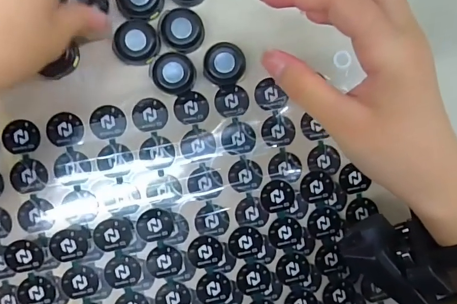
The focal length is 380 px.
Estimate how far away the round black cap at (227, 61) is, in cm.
26.7
